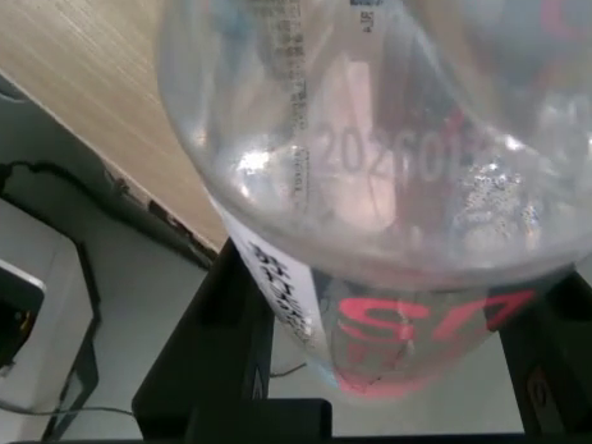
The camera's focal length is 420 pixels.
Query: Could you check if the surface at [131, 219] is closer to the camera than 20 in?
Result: no
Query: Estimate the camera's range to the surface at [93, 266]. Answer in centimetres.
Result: Looks like 100.2 cm.
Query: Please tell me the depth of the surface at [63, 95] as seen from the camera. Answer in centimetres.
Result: Approximately 36.1 cm.
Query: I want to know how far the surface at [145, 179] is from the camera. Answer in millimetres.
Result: 377 mm.
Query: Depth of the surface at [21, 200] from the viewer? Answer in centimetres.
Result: Estimated at 96.8 cm.
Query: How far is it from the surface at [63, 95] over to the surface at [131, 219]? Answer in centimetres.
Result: They're about 70.9 cm apart.
